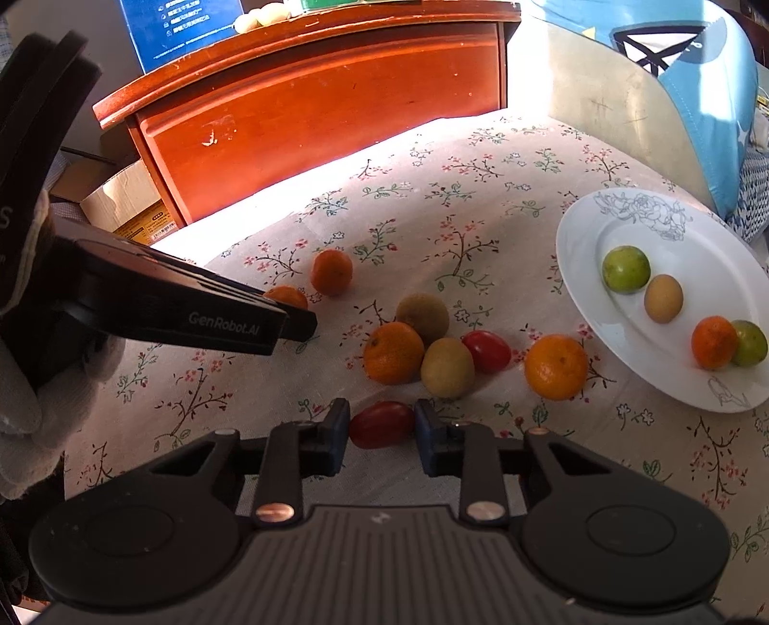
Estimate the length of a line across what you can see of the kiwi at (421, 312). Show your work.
Physical size ≈ 2.9 cm
Endpoints: (404, 298), (445, 333)
Apparent size = √((445 - 404)² + (333 - 298)²) = 54 px
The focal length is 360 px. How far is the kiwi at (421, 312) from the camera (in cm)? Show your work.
Depth = focal length × physical size / apparent size = 360 × 2.9 / 54 = 19.3 cm
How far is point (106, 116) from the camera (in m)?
0.218
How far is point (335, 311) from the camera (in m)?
0.227
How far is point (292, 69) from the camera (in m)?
0.284
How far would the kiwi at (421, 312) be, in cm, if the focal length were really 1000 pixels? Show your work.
Depth = focal length × physical size / apparent size = 1000 × 2.9 / 54 = 53.7 cm
